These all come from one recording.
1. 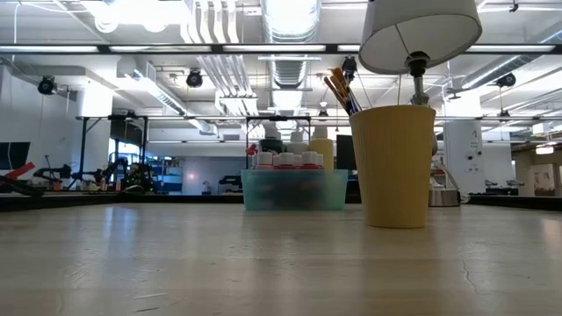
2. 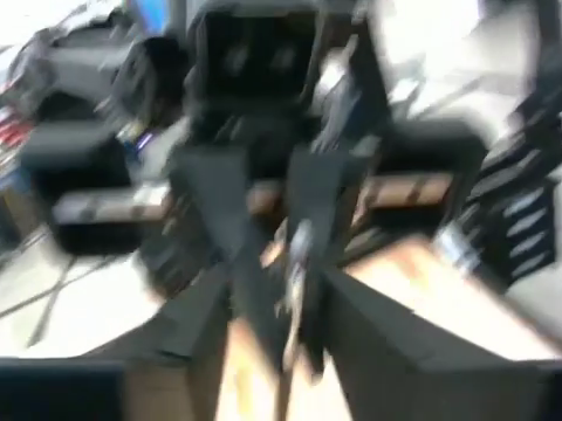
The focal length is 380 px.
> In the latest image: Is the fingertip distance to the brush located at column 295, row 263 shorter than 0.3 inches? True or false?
false
